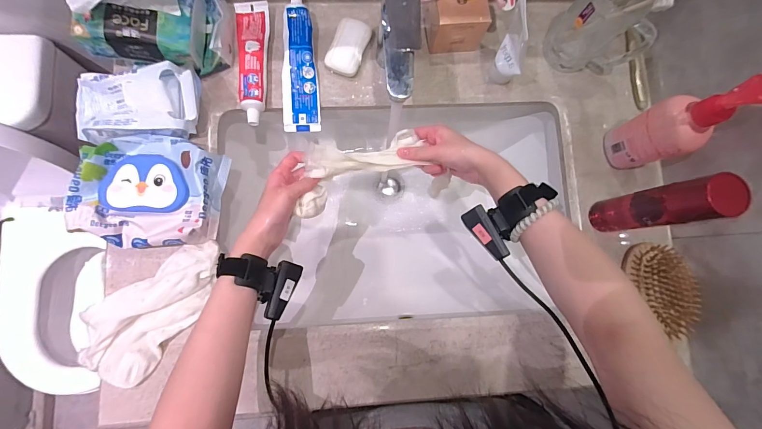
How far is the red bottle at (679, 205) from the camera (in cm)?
42.6
